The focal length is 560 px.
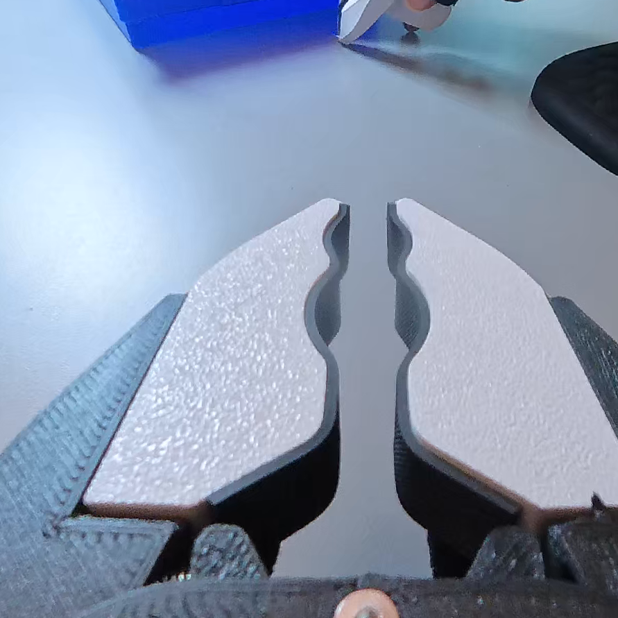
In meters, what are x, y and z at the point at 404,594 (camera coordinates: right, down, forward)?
(0.009, 0.026, 0.055)

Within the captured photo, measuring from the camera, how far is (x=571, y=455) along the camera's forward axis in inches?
2.71

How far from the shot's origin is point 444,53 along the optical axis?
1.173 feet

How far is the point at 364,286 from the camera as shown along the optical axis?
23.4cm

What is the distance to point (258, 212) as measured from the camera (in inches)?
10.31

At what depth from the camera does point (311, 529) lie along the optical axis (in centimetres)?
17.8

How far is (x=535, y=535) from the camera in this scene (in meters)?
0.063

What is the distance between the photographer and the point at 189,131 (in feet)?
0.985

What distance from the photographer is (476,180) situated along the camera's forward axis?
0.903 feet

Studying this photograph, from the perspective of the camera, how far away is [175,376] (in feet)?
0.276
